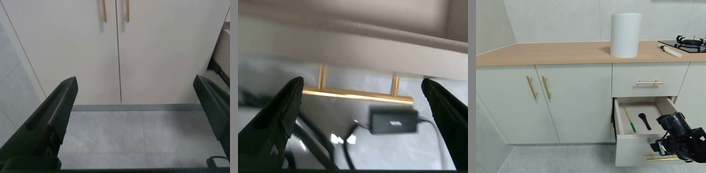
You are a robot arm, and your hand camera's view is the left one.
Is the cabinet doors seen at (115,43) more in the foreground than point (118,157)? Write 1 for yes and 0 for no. 1
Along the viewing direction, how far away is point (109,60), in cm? 70.5 centimetres
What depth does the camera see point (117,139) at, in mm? 867 millimetres
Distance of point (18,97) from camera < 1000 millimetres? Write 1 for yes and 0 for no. 1
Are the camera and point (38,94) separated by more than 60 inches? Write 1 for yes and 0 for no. 0
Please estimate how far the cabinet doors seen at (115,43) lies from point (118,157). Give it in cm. 55.2 centimetres
